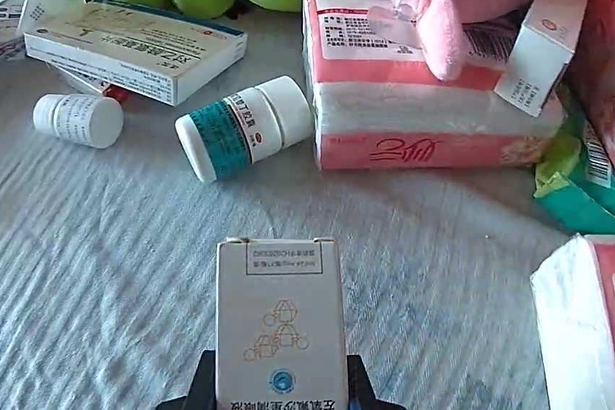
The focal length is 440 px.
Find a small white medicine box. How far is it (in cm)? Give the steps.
Location: (279, 342)
Edges: (216, 360), (348, 360)
Size in pixels = 348 − 216 = 132 px
True size ≈ 3.1 cm
Depth = focal length × true size ÷ size in pixels = 440 × 3.1 ÷ 132 = 10.3 cm
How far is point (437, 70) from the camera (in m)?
0.154
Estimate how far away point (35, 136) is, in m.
0.238
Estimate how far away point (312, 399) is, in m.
0.099
